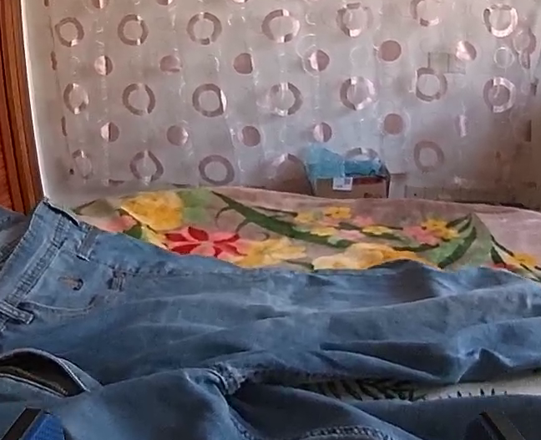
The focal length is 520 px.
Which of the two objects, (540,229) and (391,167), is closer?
(540,229)

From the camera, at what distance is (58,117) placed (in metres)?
2.137

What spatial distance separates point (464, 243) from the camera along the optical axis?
3.697 feet

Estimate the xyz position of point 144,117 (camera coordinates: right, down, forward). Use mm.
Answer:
(-514, -430, 2076)

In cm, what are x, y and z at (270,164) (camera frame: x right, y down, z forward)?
(-0.1, -21.9, 205.6)

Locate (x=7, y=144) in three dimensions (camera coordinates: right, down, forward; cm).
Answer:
(-71.6, -22.1, 128.9)

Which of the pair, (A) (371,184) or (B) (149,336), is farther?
(A) (371,184)

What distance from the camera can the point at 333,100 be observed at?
1.950 m

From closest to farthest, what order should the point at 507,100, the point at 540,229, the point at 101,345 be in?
the point at 101,345
the point at 540,229
the point at 507,100

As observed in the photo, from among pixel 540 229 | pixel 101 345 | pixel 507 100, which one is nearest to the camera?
pixel 101 345

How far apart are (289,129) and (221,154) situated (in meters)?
0.289

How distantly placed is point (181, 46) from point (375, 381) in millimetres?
1887

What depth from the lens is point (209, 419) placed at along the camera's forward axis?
0.239 meters

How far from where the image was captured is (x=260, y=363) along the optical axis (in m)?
0.282

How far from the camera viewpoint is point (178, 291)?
1.333ft

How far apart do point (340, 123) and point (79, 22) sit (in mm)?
1167

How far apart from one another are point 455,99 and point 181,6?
1111 mm

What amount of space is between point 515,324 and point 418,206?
1.042 metres

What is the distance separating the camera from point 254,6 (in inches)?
73.90

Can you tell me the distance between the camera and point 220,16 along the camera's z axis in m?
1.906

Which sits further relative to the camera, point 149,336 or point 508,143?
point 508,143

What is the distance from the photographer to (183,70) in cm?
199.1

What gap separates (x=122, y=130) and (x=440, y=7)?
1.364m
